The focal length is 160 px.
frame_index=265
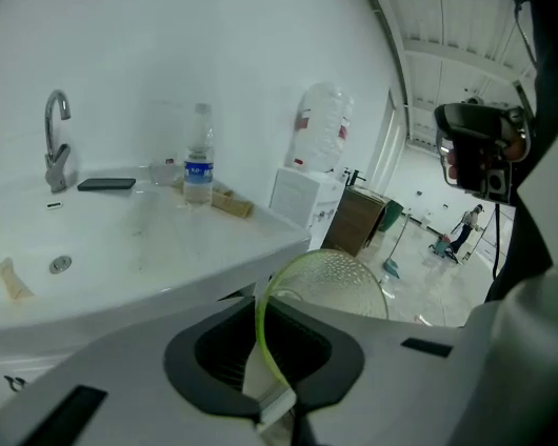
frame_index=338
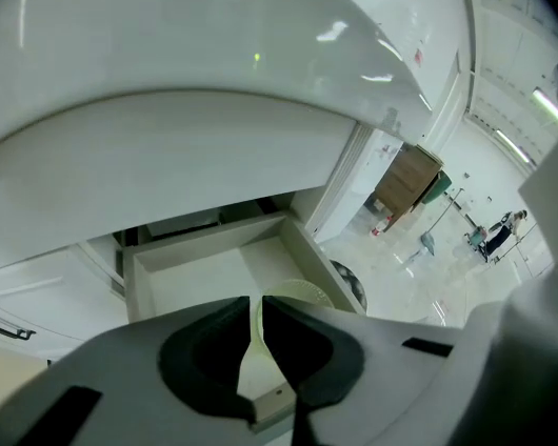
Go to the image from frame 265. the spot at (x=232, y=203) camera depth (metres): 0.366
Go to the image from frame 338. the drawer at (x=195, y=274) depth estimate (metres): 0.211
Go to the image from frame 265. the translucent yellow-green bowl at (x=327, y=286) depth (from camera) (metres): 0.135
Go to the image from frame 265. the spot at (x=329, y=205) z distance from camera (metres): 0.878
